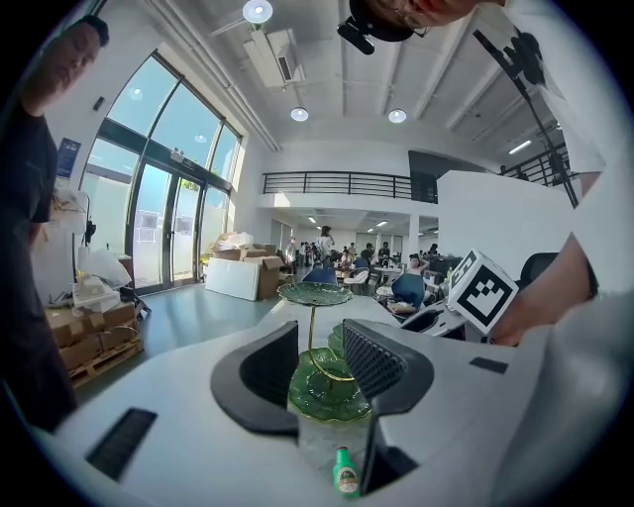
The estimated depth of pixel (393,198) from the camera is 4.04 m.
Going straight from pixel (269,201) to pixel (213,283) covers 2.97 m.
Pixel (241,185) appears at a camera distance of 3.63 m.
In this image, the depth of pixel (237,170) is roughly 3.51 m.
Weighing pixel (429,202) against pixel (330,388) for camera distance, the nearer is pixel (330,388).
